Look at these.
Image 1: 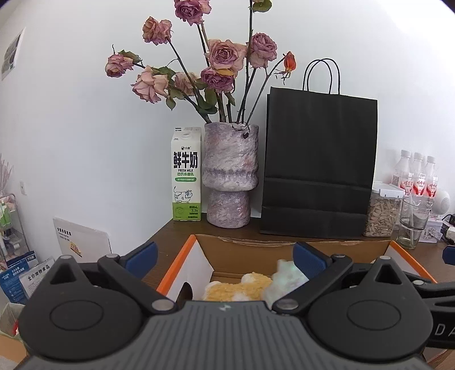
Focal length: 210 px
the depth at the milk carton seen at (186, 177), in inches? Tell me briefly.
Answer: Estimated at 19.9 inches.
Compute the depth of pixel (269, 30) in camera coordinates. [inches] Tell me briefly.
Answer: Roughly 17.9 inches from the viewpoint.
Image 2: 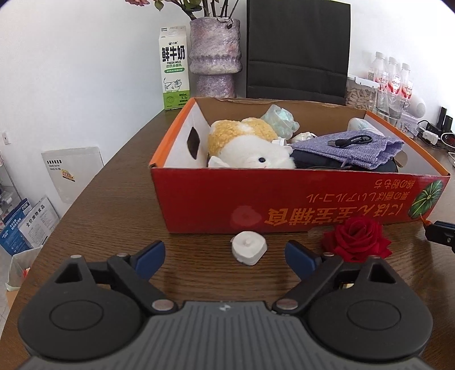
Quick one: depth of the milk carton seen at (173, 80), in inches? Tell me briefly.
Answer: Roughly 19.1 inches from the viewpoint.
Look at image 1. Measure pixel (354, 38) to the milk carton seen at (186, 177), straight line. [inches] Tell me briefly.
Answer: Approximately 24.4 inches.
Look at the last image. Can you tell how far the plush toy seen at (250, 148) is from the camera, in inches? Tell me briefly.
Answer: Roughly 8.5 inches from the viewpoint.
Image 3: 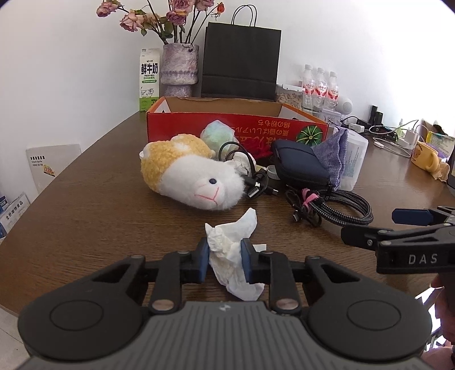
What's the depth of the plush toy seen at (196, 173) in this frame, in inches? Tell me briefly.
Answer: The depth is 7.8 inches.
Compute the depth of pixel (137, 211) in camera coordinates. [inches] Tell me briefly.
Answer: The depth is 8.4 inches.
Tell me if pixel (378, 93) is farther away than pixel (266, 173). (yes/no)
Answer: yes
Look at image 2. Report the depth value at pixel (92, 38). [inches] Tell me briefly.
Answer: That's 18.5 inches.
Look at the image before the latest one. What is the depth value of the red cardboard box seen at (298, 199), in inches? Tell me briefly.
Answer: The red cardboard box seen at (298, 199) sits about 6.2 inches away.
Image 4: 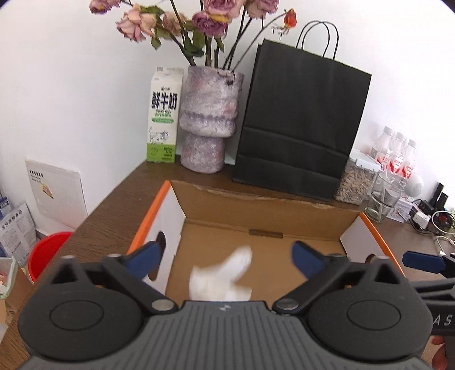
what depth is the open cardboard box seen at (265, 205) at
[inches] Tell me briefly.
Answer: I'd say 12.4 inches.
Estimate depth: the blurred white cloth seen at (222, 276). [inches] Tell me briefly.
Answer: 10.1 inches.
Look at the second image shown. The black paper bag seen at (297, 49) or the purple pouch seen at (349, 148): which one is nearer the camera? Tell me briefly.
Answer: The nearer one is the purple pouch.
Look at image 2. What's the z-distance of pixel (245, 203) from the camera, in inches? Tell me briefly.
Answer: The depth is 6.3 inches.
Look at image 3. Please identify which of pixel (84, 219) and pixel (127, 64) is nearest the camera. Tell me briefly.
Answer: That's pixel (84, 219).
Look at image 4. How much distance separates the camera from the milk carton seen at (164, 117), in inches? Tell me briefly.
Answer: It's about 18.0 inches away.
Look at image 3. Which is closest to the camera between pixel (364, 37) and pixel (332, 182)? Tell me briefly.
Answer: The closer one is pixel (332, 182).
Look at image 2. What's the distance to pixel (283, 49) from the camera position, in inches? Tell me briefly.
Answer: The depth is 16.2 inches.
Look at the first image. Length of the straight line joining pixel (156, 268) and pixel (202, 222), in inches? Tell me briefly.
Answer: Around 8.5 inches.
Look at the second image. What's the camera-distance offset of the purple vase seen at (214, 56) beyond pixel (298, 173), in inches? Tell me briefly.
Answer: My estimate is 11.0 inches.
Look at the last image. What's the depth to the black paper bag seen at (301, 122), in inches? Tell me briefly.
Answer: 16.5 inches from the camera.
